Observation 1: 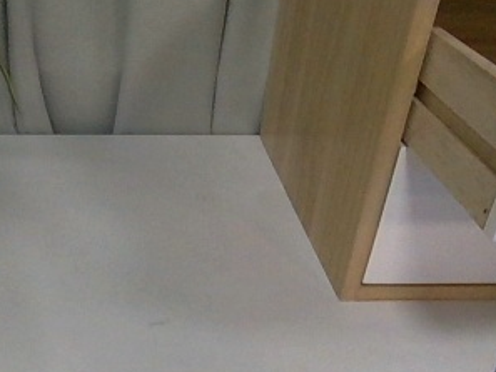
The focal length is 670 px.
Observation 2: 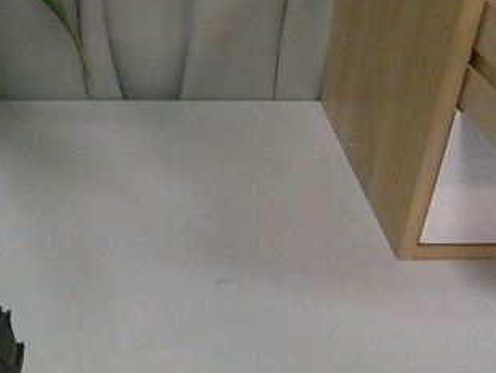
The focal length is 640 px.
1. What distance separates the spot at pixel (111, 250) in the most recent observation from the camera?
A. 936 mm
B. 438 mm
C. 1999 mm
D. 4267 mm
B
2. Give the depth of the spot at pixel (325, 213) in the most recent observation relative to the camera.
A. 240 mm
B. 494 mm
B
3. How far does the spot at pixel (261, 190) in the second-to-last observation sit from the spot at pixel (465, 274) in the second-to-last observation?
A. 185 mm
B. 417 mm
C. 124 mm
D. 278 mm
A
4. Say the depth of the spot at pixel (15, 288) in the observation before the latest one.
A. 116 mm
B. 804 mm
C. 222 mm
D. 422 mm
D
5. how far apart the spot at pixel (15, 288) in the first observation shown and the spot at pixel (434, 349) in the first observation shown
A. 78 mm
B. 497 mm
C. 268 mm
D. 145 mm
C
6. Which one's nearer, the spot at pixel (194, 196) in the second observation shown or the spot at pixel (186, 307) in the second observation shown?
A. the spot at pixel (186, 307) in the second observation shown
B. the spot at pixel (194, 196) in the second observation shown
A
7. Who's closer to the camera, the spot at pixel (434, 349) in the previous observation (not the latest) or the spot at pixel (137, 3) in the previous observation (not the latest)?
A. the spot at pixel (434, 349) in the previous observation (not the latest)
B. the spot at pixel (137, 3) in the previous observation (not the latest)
A
